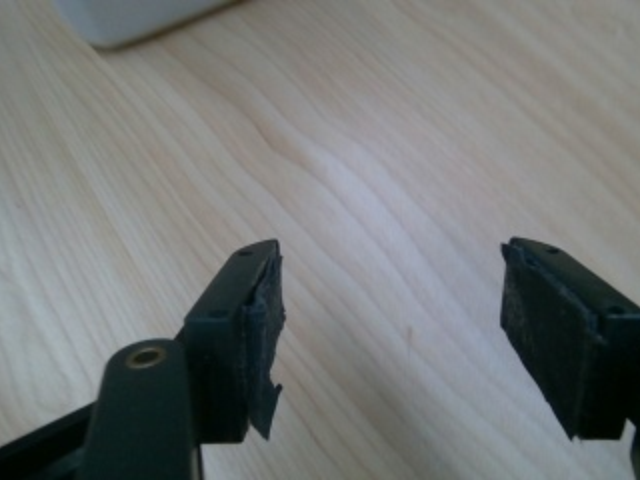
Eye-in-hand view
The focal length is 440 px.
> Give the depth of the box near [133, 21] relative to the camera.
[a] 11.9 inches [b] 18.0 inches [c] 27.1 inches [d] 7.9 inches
d
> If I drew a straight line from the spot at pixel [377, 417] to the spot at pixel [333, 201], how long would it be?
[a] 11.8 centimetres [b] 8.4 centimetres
b
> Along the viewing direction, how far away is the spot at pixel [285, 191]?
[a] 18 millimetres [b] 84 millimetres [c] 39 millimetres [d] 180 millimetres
d
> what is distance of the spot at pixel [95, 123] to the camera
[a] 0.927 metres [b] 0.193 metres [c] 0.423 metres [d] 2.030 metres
b
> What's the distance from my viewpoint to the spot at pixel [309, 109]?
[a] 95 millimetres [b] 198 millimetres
b
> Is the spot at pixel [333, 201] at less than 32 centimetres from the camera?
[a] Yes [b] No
a
